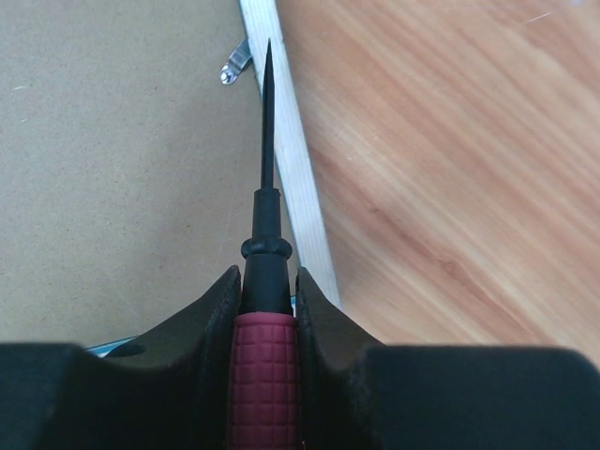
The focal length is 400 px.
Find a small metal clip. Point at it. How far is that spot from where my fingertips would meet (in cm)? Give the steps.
Where the fingertips would meet: pixel (268, 275), depth: about 14.9 cm
Small metal clip: pixel (240, 58), depth: about 19.1 cm
Forward = object depth - fingertip depth = 19.1 - 14.9 = 4.2 cm
Right of the fingertips: about -1.5 cm
Down from the fingertips: about -9.7 cm
Total distance = sqrt(forward^2 + right^2 + down^2) = sqrt(4.2^2 + (-1.5)^2 + (-9.7)^2) = 10.7 cm
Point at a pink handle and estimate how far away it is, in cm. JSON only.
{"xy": [264, 365], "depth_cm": 10.8}
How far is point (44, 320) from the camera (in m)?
0.199
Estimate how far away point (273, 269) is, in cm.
12.7
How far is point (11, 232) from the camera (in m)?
0.191
